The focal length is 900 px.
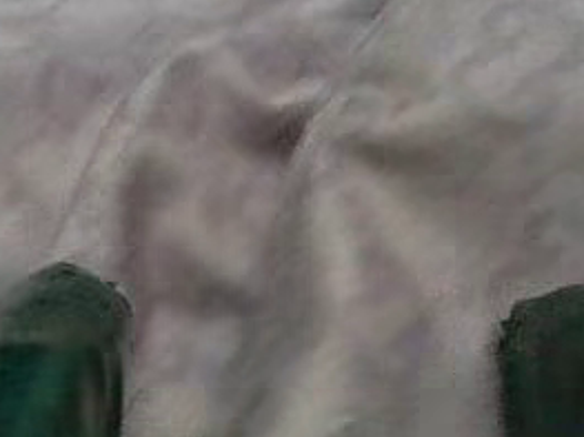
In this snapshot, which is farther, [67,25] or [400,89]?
[67,25]

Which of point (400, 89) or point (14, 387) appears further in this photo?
point (400, 89)

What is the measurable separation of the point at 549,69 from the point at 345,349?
0.050 metres

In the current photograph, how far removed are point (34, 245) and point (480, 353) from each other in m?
0.066

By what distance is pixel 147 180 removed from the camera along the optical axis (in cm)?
13.2

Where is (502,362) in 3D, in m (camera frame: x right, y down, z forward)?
(0.023, 0.016, 0.102)

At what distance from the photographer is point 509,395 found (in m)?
0.097

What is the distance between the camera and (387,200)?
122 millimetres

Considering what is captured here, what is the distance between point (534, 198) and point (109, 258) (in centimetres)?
5.6

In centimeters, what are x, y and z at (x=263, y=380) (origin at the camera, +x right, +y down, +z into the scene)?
(-0.3, 1.9, 10.2)

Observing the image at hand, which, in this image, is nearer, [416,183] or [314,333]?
[314,333]

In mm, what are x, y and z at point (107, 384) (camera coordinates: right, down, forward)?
(-16, 15, 79)

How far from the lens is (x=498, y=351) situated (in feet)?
0.345

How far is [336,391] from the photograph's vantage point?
97 mm

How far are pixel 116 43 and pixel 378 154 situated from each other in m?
0.074

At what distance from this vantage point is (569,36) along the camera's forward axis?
126mm

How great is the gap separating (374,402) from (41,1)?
0.126 meters

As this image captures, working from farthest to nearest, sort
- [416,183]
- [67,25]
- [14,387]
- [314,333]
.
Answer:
[67,25], [416,183], [314,333], [14,387]

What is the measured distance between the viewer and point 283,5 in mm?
200

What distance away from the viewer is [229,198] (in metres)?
0.138

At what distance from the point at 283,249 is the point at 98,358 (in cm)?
4.7

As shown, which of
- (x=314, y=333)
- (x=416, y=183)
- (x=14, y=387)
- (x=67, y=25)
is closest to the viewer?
(x=14, y=387)

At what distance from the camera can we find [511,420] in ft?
0.315
